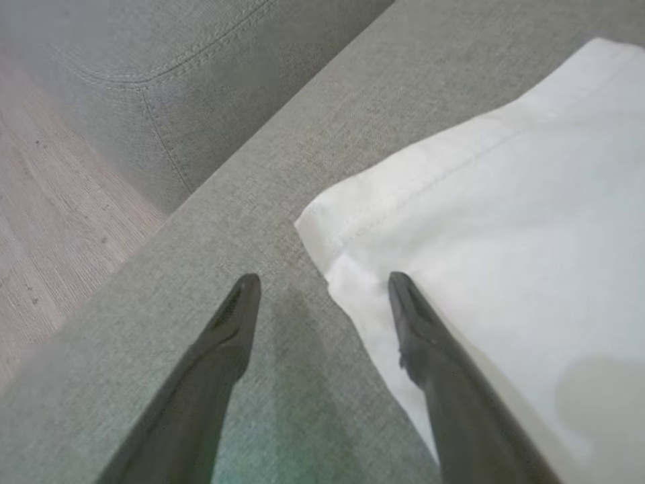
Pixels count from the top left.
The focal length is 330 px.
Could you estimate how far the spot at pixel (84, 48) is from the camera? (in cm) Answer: It's 24.5 cm away.
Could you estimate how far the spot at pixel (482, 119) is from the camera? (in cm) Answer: It's 12.4 cm away.
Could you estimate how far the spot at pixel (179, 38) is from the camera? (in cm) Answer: It's 23.2 cm away.
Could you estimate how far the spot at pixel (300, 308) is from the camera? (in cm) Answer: It's 10.9 cm away.
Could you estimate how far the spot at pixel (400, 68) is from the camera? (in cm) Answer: It's 15.0 cm away.
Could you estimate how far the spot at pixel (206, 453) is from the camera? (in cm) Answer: It's 6.2 cm away.
